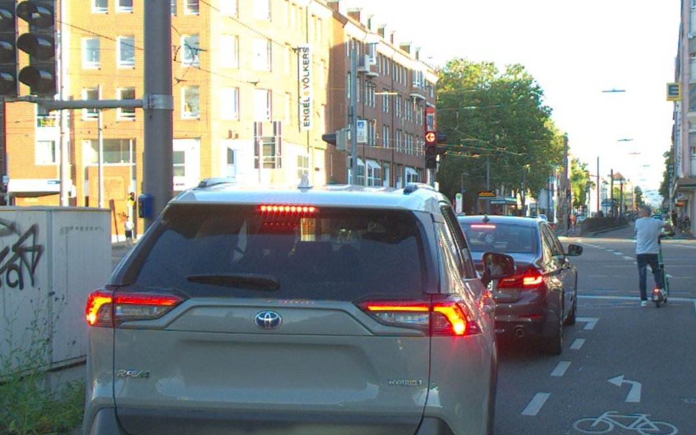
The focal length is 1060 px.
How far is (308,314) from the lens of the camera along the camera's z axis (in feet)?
14.0

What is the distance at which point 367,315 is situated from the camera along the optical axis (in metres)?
4.26

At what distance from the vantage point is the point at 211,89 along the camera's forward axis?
7100 cm

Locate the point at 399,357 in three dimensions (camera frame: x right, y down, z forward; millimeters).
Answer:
(209, 538, 4266)

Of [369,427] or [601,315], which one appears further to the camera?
[601,315]

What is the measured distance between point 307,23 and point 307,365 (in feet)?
248

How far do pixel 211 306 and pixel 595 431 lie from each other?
4.14 metres

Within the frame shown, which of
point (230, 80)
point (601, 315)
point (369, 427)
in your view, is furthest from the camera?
point (230, 80)

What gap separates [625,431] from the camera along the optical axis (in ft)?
24.7

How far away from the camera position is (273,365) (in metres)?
4.27

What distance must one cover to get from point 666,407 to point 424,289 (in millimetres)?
5027

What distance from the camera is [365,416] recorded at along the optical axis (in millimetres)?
4225

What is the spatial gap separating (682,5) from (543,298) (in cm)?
6194

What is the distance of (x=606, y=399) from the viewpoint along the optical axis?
8.85 meters

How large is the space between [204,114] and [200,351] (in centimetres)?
6754

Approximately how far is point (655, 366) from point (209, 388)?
24.3 feet

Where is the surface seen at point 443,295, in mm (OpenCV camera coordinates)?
(395, 310, 4404)

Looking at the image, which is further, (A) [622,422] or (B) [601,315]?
(B) [601,315]

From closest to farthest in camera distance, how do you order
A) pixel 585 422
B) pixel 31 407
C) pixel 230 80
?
pixel 31 407, pixel 585 422, pixel 230 80

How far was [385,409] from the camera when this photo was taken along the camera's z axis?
13.9 feet

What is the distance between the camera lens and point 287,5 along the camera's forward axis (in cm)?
7536

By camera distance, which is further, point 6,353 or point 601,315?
point 601,315

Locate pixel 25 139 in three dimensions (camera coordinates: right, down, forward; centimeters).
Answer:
(-2107, -487, 7266)
